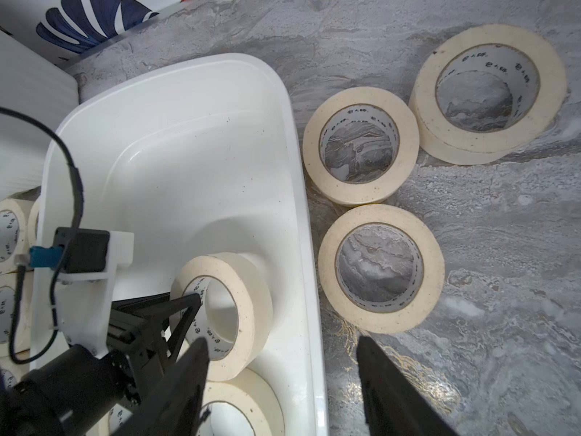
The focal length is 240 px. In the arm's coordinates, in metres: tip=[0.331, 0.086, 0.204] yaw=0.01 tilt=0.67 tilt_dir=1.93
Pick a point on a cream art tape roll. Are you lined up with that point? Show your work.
Cream art tape roll: pixel (503, 50)
Where the gripper would land if it went straight down: (320, 304)
Gap right in the picture ≈ 0.171 m
Gap up in the picture ≈ 0.216 m
Picture right, in the arm's axes = (cos(yaw), sin(yaw)) = (cos(0.01), sin(0.01)) = (1.000, 0.010)
Picture up, in the arm's axes = (-sin(yaw), cos(yaw)) = (-0.010, 1.000)
Move = gap right × picture right + gap up × picture up = 0.171 × (1.000, 0.010) + 0.216 × (-0.010, 1.000) = (0.169, 0.218) m
New position = tip + move = (0.331, 0.086) + (0.169, 0.218) = (0.500, 0.304) m
Length of the move = √(0.169² + 0.218²) = 0.276 m
Lined up (within 0.02 m)? 0.276 ≥ 0.02, so no
